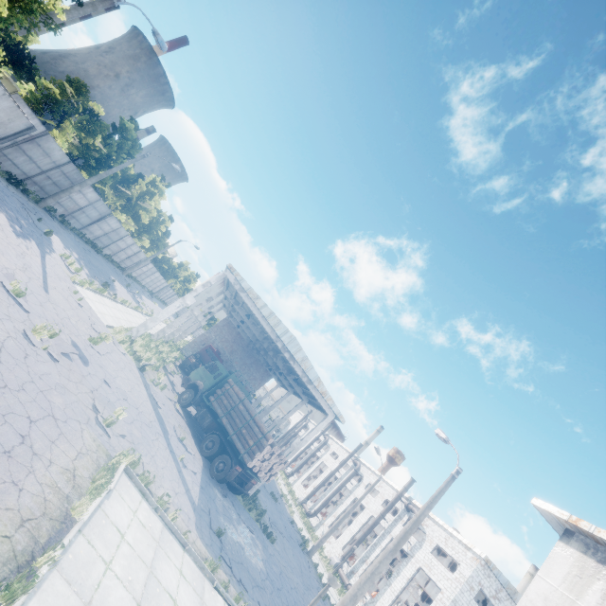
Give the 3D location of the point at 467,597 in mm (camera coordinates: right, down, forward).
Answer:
(13250, 23712, 24438)

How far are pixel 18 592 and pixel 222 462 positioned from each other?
13.3 m

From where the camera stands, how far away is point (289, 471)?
190ft

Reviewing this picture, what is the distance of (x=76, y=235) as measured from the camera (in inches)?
1119

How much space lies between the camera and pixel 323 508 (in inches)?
1741

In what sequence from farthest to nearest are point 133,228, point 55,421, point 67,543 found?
point 133,228 → point 55,421 → point 67,543

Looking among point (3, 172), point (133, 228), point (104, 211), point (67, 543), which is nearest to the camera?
point (67, 543)

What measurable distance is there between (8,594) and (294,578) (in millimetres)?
18261

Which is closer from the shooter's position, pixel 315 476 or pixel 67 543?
pixel 67 543

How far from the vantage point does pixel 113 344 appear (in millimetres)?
16188

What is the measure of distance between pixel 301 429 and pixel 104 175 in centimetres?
6135

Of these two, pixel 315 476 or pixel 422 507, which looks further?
pixel 315 476

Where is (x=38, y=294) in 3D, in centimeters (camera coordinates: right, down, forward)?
(-1030, -31, 1180)

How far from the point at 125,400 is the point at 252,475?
816 centimetres

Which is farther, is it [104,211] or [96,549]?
[104,211]

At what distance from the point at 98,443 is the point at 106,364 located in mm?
5661

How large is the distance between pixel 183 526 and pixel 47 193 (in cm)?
2579

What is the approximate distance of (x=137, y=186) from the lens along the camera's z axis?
112 feet

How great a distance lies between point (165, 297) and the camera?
240 ft

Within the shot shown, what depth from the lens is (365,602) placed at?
91.9 ft

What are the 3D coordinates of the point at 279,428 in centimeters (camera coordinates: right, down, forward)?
(-602, 3258, 7869)

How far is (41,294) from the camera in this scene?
12039 mm

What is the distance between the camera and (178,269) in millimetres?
78500
